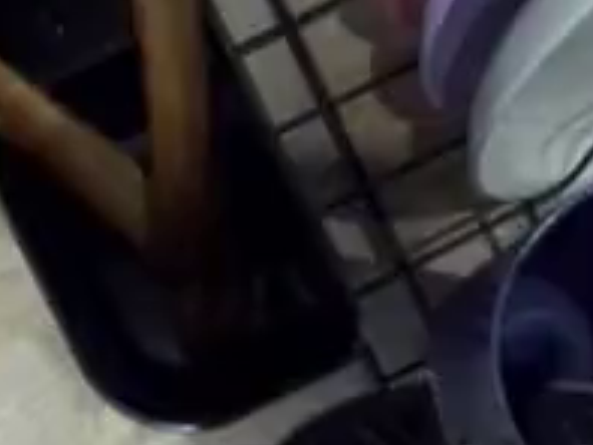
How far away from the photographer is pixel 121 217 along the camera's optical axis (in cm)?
24.9

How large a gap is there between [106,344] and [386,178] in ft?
0.433

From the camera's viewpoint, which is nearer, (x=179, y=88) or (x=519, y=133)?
(x=179, y=88)

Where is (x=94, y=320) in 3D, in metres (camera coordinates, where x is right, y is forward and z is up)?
(-0.046, 0.247, -0.022)

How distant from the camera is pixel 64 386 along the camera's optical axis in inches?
13.04

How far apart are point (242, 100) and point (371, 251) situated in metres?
0.121

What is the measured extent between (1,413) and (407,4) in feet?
0.550

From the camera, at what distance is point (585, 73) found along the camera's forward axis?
31.3 cm

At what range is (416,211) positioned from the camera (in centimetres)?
35.5

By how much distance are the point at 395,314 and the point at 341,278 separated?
0.431 feet

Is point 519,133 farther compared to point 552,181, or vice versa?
point 552,181

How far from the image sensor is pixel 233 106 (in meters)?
0.244

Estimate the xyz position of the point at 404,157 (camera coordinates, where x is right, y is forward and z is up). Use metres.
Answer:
(0.034, 0.357, 0.020)

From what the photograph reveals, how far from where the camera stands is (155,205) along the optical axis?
24.9 centimetres

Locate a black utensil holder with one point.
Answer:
(52,224)

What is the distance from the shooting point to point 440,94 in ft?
0.955

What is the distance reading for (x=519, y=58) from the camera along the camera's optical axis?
24.4cm
